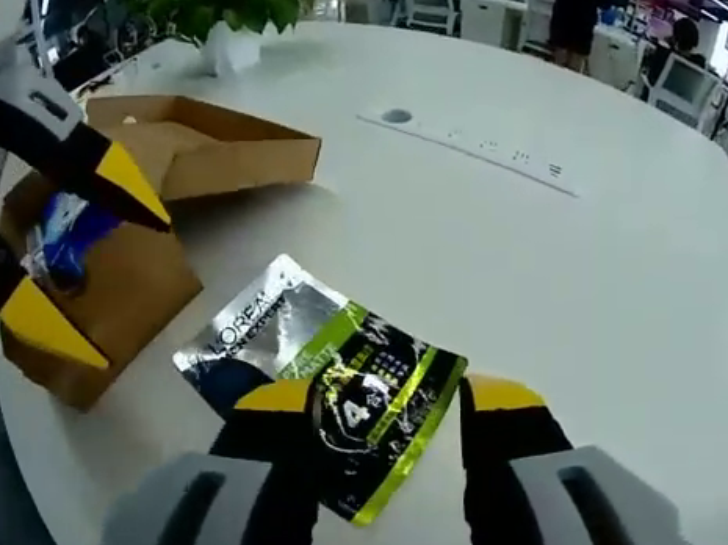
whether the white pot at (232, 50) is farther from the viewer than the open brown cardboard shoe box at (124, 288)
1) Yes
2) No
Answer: 1
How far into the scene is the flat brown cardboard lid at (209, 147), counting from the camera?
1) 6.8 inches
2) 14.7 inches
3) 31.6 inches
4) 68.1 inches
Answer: 1
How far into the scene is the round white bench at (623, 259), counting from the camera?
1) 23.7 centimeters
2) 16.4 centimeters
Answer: 1
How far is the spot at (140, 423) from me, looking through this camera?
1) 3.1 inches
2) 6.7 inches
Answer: 2
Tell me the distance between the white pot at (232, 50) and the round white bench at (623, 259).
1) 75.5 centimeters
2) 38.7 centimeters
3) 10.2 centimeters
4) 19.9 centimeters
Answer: 1
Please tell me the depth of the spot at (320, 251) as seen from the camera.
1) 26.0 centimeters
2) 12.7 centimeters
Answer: 1
